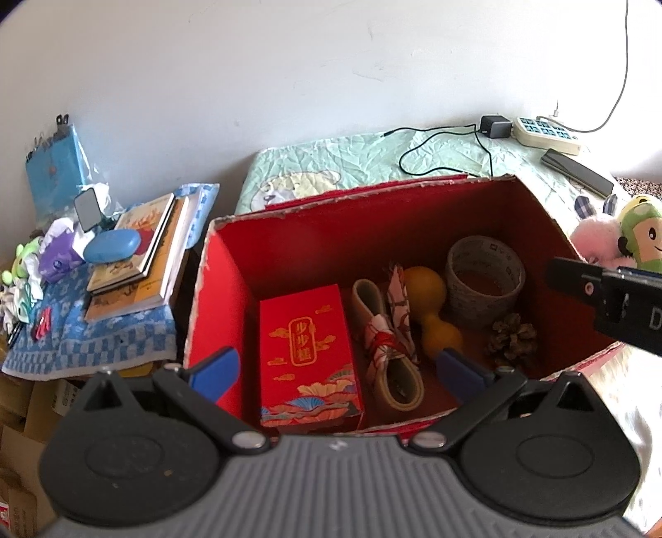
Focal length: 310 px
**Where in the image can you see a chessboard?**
No chessboard visible.

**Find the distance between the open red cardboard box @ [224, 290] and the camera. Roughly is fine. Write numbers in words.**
Twenty-six centimetres.

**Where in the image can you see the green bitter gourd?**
Not visible.

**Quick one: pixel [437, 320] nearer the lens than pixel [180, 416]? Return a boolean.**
False

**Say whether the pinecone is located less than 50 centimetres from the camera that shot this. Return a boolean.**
True

